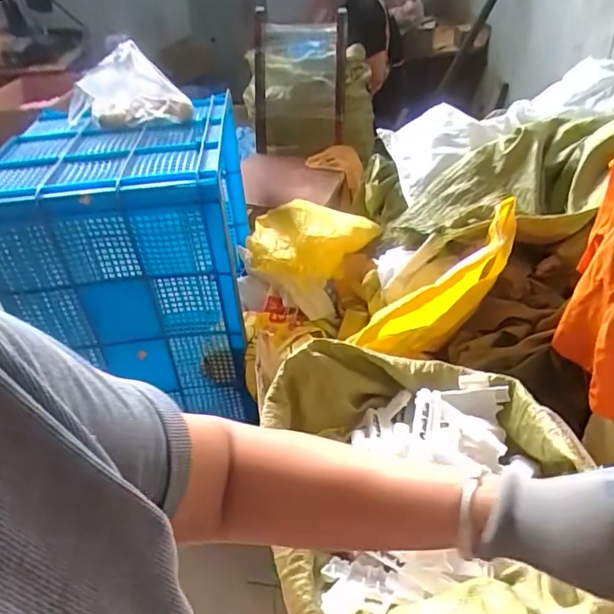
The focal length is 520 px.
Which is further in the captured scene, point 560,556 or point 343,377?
point 343,377

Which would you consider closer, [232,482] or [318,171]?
[232,482]

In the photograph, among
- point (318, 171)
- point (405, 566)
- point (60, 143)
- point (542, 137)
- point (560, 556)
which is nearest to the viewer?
point (560, 556)

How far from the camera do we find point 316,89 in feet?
5.545

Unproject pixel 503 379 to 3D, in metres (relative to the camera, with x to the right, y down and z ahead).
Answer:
(0.306, 0.113, 0.818)

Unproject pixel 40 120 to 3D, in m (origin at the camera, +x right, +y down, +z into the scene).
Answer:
(-0.637, -0.444, 1.251)

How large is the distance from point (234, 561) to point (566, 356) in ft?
2.629

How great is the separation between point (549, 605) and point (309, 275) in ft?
3.018

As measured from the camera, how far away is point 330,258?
131.6cm

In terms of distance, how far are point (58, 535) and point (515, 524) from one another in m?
0.243

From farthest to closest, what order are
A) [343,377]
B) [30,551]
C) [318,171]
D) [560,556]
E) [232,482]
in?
[318,171] → [343,377] → [232,482] → [560,556] → [30,551]

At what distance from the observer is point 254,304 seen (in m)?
1.458

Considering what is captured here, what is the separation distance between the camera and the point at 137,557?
0.798ft

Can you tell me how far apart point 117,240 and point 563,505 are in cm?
90.4

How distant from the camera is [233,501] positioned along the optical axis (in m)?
0.377

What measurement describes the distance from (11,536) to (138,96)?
3.694 ft

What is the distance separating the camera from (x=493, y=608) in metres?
0.523

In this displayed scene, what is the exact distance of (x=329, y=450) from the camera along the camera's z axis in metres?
0.386

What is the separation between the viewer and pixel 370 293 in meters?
1.295

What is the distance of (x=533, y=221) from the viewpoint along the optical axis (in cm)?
113.1

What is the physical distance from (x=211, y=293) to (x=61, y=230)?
0.310 metres

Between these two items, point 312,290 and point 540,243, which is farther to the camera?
point 312,290

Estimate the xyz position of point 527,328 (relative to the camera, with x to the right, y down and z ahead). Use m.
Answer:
(0.455, 0.045, 1.084)
